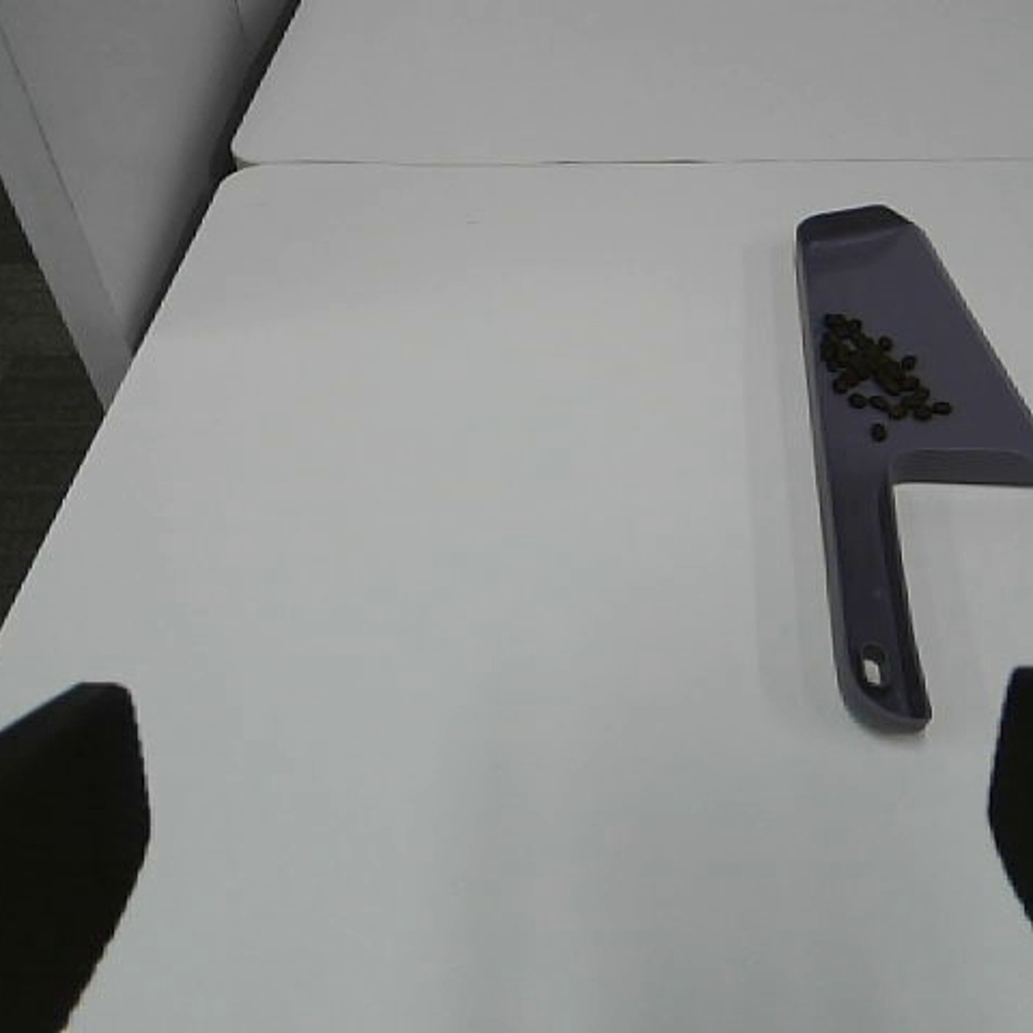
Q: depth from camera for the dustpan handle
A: 419 mm
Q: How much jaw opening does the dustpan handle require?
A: 29 mm
